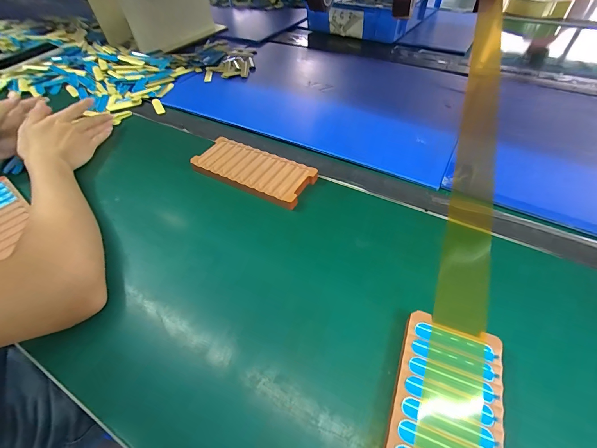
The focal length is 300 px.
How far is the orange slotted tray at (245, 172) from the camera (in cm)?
43.0
